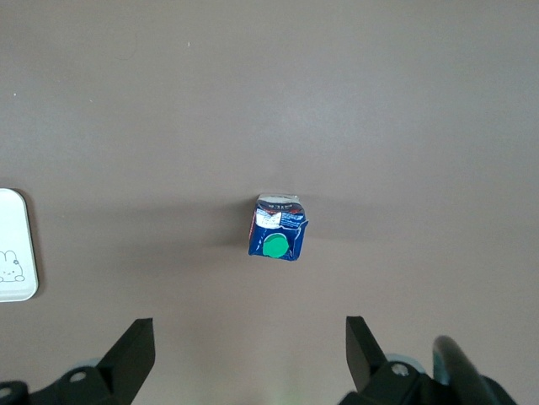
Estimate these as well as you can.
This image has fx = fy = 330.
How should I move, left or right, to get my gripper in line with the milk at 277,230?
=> Right.
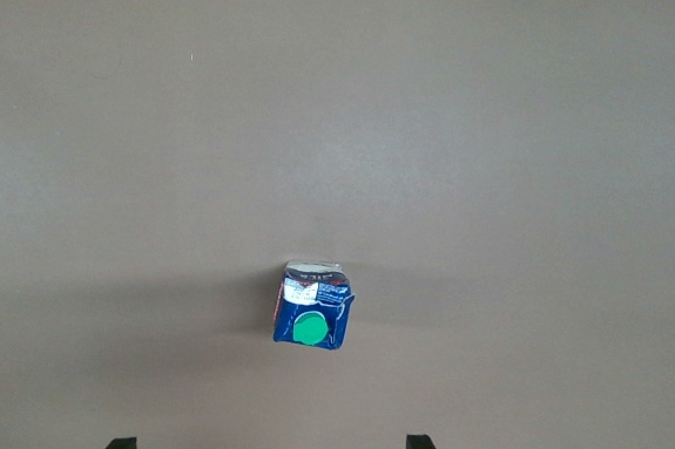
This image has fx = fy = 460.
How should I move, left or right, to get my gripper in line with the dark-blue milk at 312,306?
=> Right.
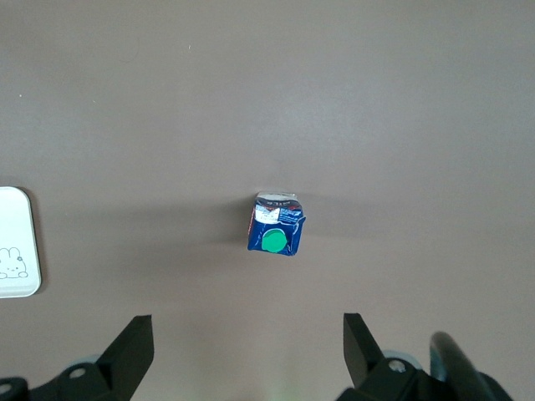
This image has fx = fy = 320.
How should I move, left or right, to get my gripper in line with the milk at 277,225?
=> Right.
